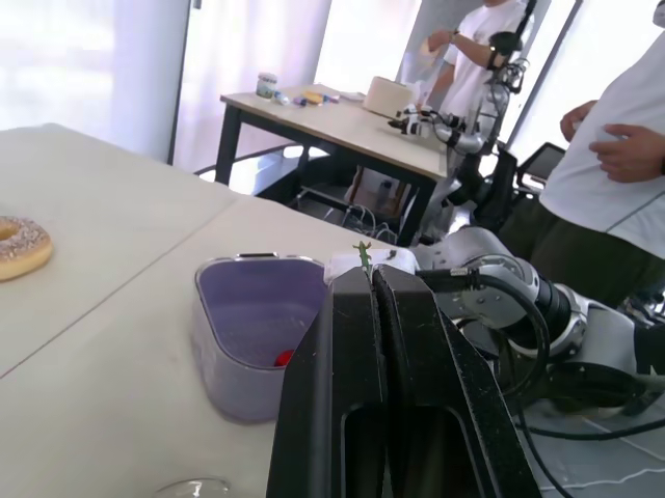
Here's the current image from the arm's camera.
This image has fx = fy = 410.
Of point <595, 112> and point <224, 137>, the one in front from the camera's view is point <595, 112>.
Point <178, 19> has a depth from the camera of 45.6 inches.
Depth comparison of point <180, 25> and point <333, 323>: the farther is point <180, 25>.
Point <180, 25> and point <178, 19> are 0.7 inches apart.
The depth at point <427, 317> is 2.7 inches.
The depth at point <602, 125> is 36.0 inches.
The direct distance between point <602, 125> and point <427, 317> works out to 42.1 inches.
